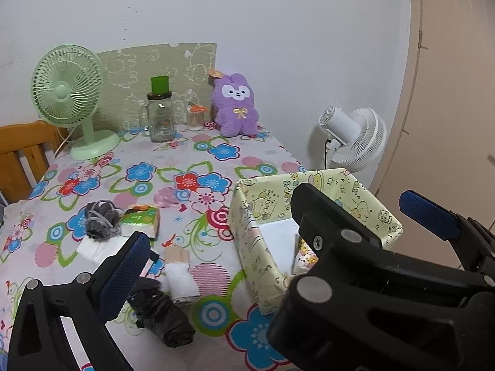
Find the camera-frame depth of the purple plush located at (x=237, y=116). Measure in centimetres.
61.5 centimetres

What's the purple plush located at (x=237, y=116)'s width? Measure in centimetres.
12.0 centimetres

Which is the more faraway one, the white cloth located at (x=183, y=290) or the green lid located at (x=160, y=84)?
The green lid

